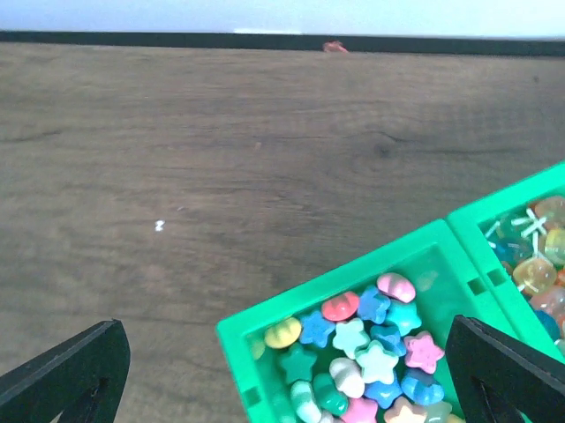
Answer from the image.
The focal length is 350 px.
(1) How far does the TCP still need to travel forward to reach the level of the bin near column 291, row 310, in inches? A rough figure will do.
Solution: 2
